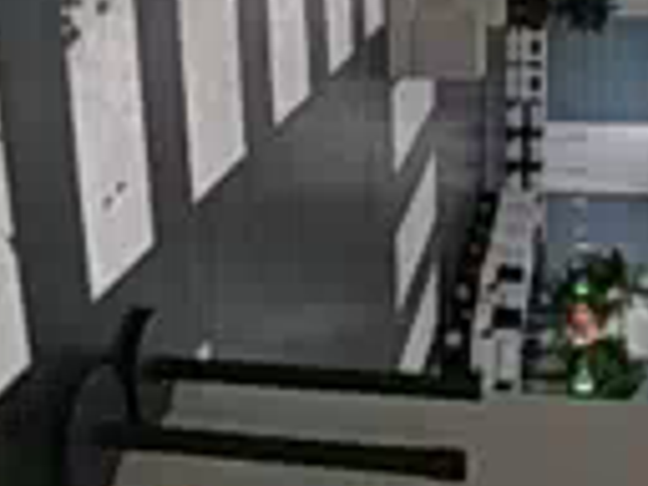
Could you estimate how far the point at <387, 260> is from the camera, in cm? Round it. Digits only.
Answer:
690
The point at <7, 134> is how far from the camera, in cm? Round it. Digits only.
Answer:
216
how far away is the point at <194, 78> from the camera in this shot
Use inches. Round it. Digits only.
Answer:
128
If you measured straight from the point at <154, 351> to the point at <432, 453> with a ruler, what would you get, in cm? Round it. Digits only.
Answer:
92
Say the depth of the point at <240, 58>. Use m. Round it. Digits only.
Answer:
3.68
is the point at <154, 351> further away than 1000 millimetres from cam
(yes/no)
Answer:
yes
